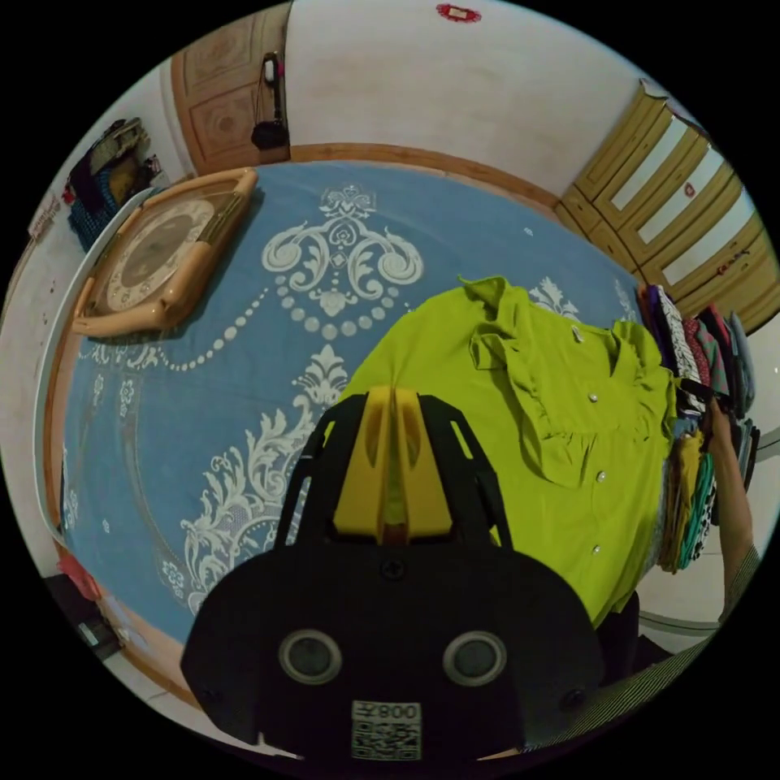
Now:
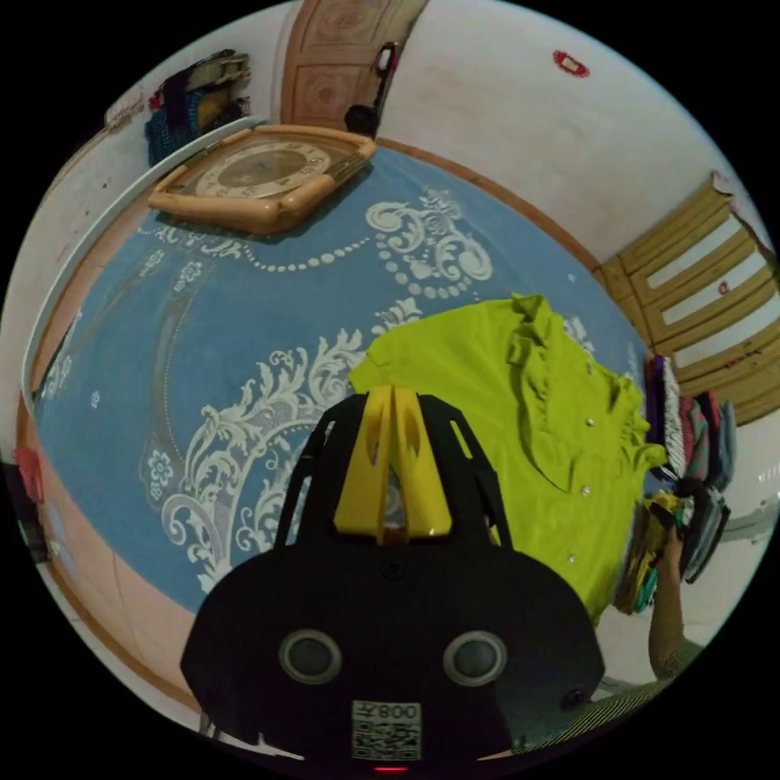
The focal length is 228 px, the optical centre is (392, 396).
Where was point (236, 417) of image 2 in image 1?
[207, 525]
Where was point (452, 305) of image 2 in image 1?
[381, 330]
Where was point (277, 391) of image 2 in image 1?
[228, 496]
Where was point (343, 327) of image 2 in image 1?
[263, 411]
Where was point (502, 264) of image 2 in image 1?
[435, 250]
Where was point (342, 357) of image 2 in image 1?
[271, 445]
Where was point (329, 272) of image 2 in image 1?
[236, 349]
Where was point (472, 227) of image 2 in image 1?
[387, 218]
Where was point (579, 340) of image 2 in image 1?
[557, 307]
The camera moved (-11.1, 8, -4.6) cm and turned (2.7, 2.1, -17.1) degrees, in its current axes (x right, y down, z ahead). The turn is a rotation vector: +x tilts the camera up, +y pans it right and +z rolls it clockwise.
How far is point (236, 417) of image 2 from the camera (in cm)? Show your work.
Match in image 1: (207, 525)
Lens distortion: too large to triangulate
Estimated depth ≈ 25.5 cm
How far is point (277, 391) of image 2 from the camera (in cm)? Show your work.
Match in image 1: (228, 496)
Lens distortion: too large to triangulate
Estimated depth ≈ 27.6 cm
